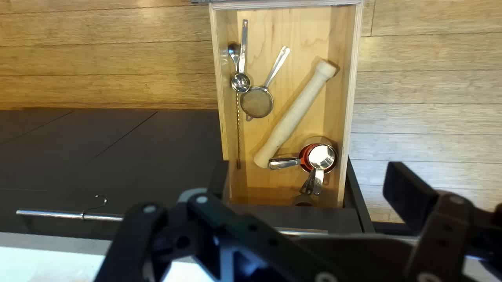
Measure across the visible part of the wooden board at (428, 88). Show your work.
Real size: about 12.8 cm
Edges: (428, 71), (428, 103)
Apparent size = 103 - 71 = 32 px
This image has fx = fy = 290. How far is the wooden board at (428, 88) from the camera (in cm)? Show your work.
Distance from the camera = focal length * real size / apparent size = 290 * 12.8 / 32 = 116.0 cm
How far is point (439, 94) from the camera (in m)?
1.140
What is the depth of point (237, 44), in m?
0.612
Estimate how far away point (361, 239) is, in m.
0.098
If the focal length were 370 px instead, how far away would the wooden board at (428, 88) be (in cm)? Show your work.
Distance from the camera = focal length * real size / apparent size = 370 * 12.8 / 32 = 148.0 cm
